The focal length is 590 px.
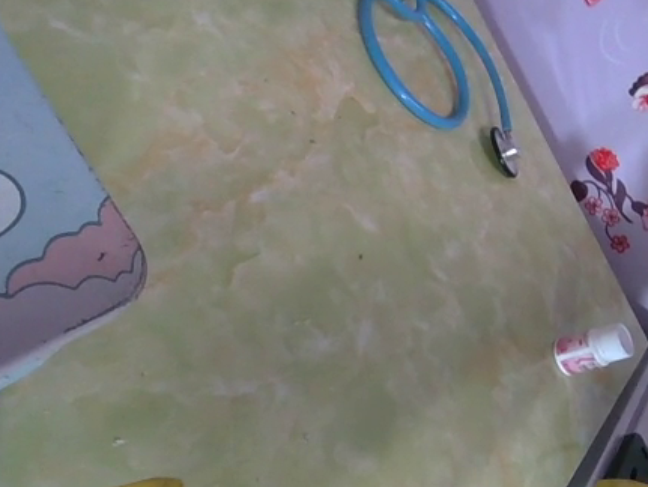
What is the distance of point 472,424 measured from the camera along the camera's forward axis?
0.34m

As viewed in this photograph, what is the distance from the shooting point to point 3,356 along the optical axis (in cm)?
12.9

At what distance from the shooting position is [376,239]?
0.35 meters

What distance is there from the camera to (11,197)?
0.475 feet

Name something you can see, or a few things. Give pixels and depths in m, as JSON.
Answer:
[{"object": "green marbled bench", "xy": [351, 317], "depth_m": 0.308}]

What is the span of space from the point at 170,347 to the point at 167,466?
0.04 meters

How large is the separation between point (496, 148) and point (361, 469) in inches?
12.02

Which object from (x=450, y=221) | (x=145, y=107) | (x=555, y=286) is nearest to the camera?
(x=145, y=107)

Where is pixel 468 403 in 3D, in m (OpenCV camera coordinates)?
(0.086, 0.095, 0.340)

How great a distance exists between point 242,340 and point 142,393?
51mm

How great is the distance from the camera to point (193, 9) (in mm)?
326

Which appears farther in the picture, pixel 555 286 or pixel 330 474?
pixel 555 286

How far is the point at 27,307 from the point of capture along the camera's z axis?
13.7cm

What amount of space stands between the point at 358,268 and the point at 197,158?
10.3 centimetres

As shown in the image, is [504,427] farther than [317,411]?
Yes

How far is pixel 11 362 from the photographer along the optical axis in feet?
0.43

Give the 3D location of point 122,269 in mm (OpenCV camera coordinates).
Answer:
(-51, 7, 155)

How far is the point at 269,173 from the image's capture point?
1.026 feet
